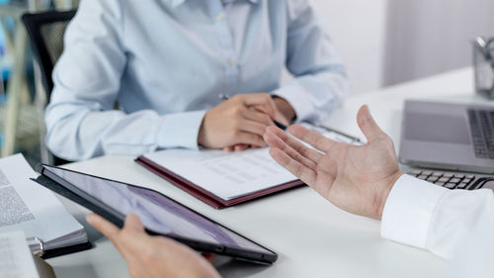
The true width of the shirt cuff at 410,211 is 81 millimetres.
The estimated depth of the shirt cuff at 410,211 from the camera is 1025 millimetres.
